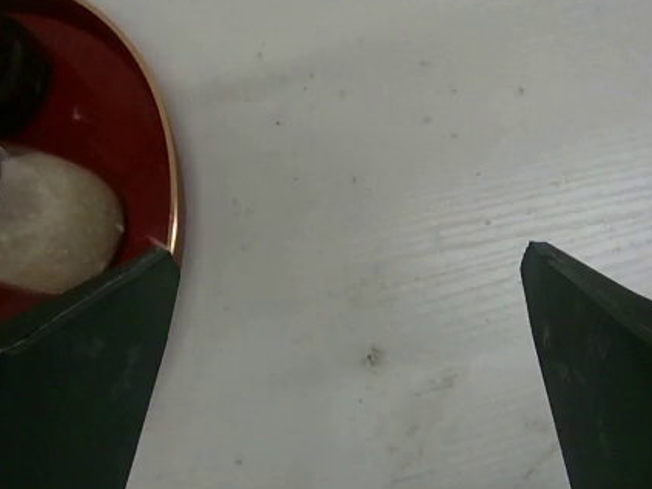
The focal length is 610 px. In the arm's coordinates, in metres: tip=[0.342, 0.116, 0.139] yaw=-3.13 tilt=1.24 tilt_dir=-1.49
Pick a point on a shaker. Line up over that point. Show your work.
Shaker: pixel (19, 224)
Spot straight below the gripper: (414, 321)
Gap right in the picture ≈ -0.144 m
Gap up in the picture ≈ 0.033 m
Picture right, in the arm's axes = (cos(yaw), sin(yaw)) = (cos(-3.13), sin(-3.13)) = (-1.000, -0.012)
Picture up, in the arm's axes = (-sin(yaw), cos(yaw)) = (0.012, -1.000)
Move = gap right * picture right + gap up * picture up = -0.144 * (-1.000, -0.012) + 0.033 * (0.012, -1.000) = (0.144, -0.031) m
Goal = tip + move = (0.342, 0.116) + (0.144, -0.031) = (0.486, 0.085) m
Distance to move = sqrt(0.144^2 + (-0.031)^2) = 0.147 m
Lined up before moving (within 0.02 m)? 0.147 >= 0.02, so no
